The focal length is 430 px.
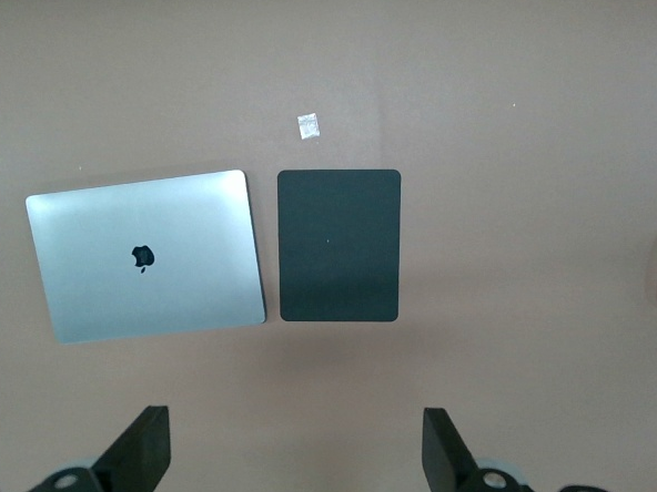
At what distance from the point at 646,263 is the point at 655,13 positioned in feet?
1.02

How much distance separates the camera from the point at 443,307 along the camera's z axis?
58.9 centimetres

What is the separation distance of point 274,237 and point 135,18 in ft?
1.09

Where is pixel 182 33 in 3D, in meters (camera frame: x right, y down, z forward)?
(-0.187, -0.272, 0.551)

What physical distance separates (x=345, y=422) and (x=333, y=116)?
42.7 centimetres

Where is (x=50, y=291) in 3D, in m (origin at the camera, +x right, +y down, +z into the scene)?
(-0.392, 0.065, 0.597)

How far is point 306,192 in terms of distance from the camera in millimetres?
573

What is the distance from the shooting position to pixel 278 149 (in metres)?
0.57

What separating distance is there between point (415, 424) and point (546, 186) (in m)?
0.38

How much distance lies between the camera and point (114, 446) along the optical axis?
0.395 ft

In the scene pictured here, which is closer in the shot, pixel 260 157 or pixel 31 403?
pixel 260 157

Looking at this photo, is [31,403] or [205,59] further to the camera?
[31,403]

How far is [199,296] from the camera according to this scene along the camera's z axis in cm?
59.0

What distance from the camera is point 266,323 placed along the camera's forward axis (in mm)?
599

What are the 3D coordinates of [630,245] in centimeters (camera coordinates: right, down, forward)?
(40.2, -0.1, 57.1)

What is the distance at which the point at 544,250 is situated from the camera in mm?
576

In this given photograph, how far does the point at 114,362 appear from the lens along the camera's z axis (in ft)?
2.01

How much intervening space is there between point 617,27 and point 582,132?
0.13m

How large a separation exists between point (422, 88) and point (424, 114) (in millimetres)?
33

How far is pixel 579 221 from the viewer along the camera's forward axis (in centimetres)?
56.9
